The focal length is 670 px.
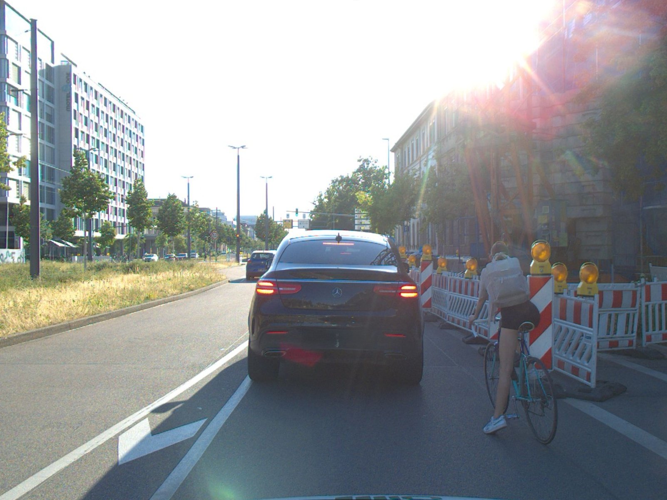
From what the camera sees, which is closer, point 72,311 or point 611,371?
point 611,371

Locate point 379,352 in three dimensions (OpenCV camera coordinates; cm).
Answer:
(47, 100, 686)

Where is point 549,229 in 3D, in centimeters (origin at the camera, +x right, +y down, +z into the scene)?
(482, -43, 1489)

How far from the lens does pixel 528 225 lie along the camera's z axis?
15.0 metres

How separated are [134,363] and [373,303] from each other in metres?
3.71

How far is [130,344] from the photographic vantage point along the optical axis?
35.1 ft

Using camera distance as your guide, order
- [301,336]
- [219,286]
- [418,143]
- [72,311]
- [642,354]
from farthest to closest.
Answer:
1. [418,143]
2. [219,286]
3. [72,311]
4. [642,354]
5. [301,336]

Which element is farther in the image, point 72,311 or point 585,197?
point 585,197

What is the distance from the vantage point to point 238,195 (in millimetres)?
73725

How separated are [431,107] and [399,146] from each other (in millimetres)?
18964

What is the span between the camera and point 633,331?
11.8 metres

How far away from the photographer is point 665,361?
31.7ft

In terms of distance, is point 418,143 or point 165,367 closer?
point 165,367

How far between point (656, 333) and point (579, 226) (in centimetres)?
655

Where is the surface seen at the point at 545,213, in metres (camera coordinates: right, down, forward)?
(4.74, -0.79, 14.95)

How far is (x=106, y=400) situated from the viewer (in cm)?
687

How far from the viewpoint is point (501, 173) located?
51.1 feet

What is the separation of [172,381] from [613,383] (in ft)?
16.4

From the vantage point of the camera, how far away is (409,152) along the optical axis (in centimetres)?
6523

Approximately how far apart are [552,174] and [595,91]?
468cm

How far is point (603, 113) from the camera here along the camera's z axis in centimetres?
1292

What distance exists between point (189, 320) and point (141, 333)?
7.66ft

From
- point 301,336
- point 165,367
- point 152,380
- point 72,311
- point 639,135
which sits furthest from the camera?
point 72,311
